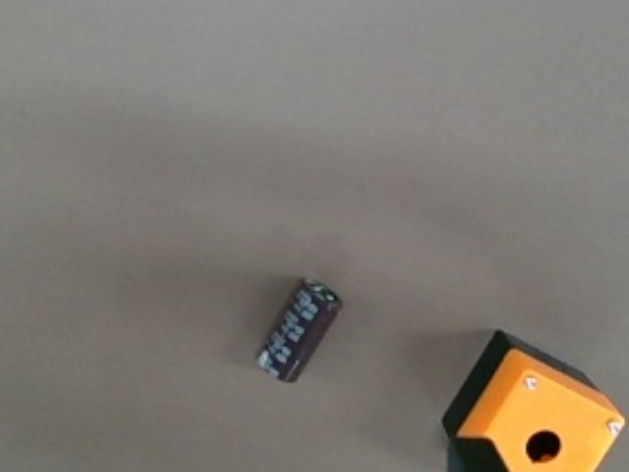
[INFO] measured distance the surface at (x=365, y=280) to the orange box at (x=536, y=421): 5.2 inches.
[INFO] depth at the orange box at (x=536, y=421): 21.2 inches.
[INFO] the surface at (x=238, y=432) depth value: 23.5 inches.
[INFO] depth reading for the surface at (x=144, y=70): 20.7 inches.
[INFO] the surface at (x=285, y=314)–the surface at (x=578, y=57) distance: 9.6 inches.
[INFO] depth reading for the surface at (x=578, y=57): 21.3 inches.
